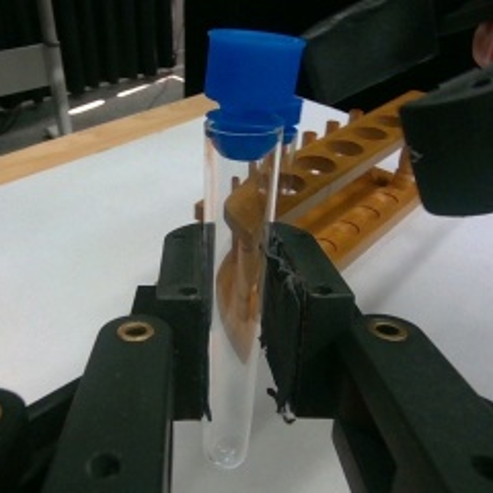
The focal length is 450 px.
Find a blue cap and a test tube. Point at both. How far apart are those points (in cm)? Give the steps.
Blue cap: at (255, 58), depth ≈ 5.8 cm
Test tube: at (243, 140), depth ≈ 6.5 cm
Offset across the image ≈ 0.9 cm
Depth offset = 6.5 - 5.8 = 0.7 cm
Total distance = √(offset across the image² + depth offset²) = √(0.9² + 0.7²) = 1.1 cm
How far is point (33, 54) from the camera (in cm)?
162.4
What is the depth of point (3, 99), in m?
2.06
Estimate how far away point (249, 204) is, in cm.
7.2
